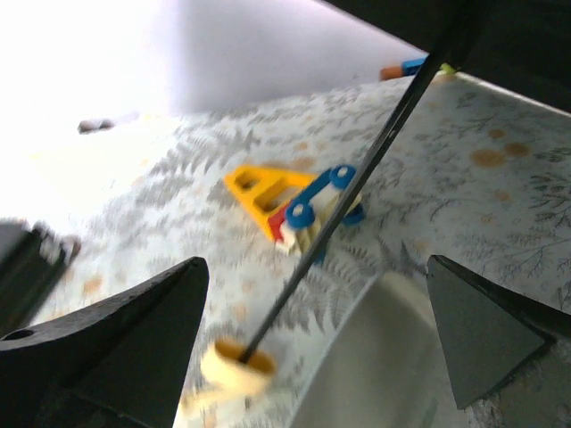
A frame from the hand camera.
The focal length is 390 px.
> How far is the surface at <536, 295> away from the surface at <134, 357>? No need to be exact. Tell me briefly.
roughly 0.33 m
> camera to the surface at <404, 234> distance pls
No need to be exact. Answer in a sentence.
It's 0.38 m away.
> How far into the scene is the surface at <8, 310>, counting from the camera? No need to be exact. Tell me briefly.
Looks like 0.37 m.
> farther from camera: the surface at <536, 295> than the surface at <134, 357>? Answer yes or no.
yes
> Would you say the surface at <443, 309> sits under 0.2 m away from the camera? Answer yes or no.
yes
> Does the surface at <189, 38> lie beyond 0.4 m of the camera? Answer yes or no.
yes
